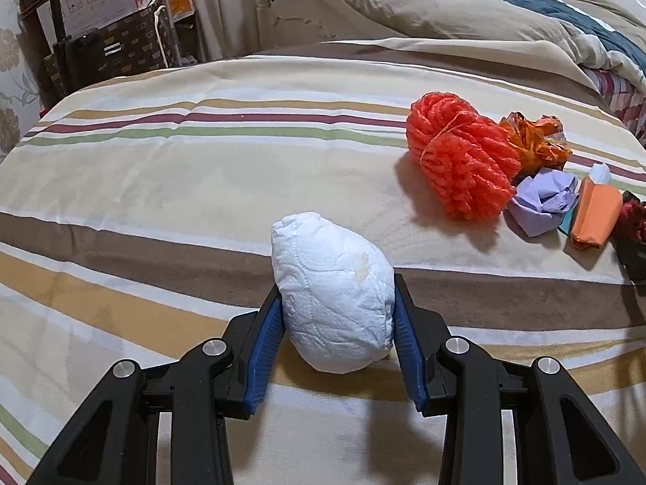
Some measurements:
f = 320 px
The width across the white crumpled wad works out to 4 cm.
Relative to the camera, the white crumpled wad sits at a depth of 9 cm.
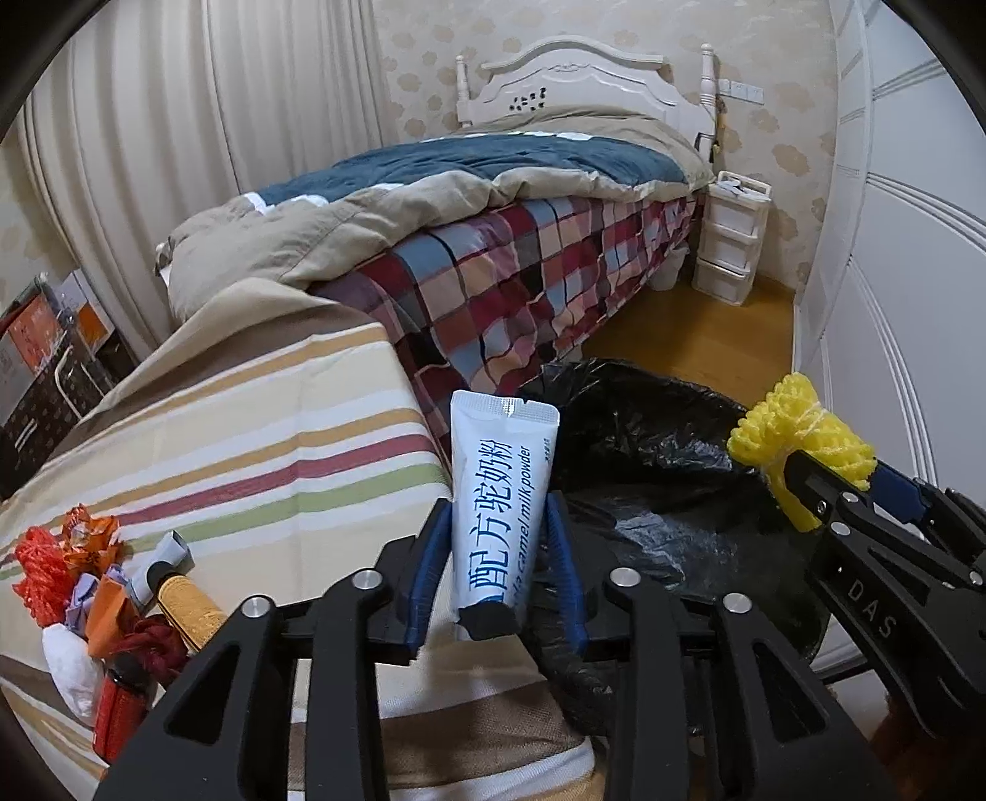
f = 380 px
Relative to the camera, the white camel milk powder sachet sits at a depth of 10 cm.
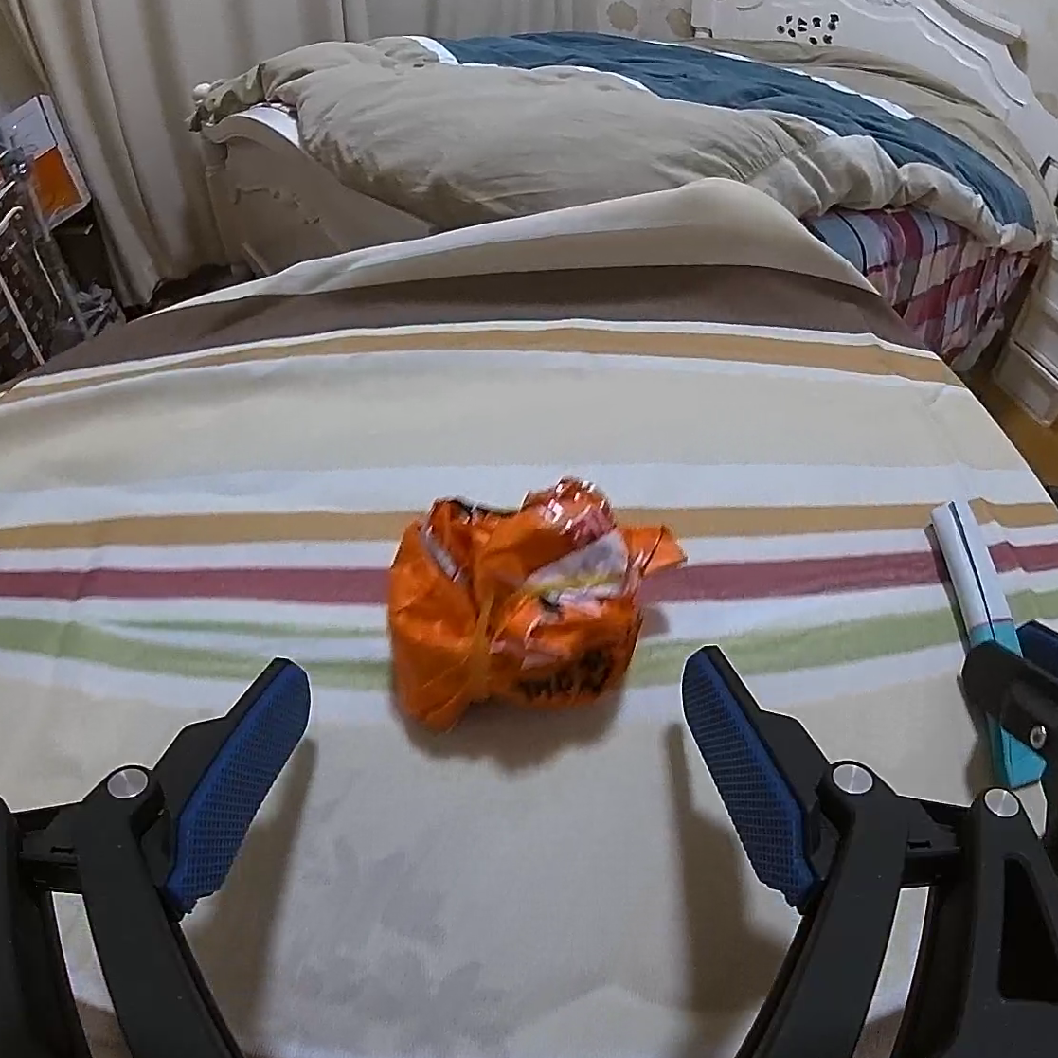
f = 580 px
Relative to the camera, the bed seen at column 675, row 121 sits at a depth of 30 cm.
